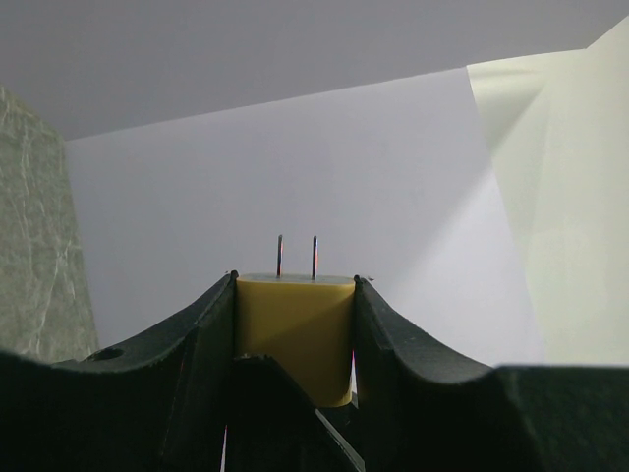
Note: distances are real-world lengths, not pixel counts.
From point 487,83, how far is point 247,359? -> ~42.3 in
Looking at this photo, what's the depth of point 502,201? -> Approximately 33.7 in.
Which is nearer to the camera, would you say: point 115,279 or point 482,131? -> Should be point 115,279.
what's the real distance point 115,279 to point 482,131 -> The distance is about 32.8 in.
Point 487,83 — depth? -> About 38.5 in from the camera.
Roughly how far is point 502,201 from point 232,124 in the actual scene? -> That's roughly 24.2 in.
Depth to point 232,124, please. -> I'd estimate 31.2 in.
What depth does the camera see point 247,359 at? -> Estimated at 4.5 in.
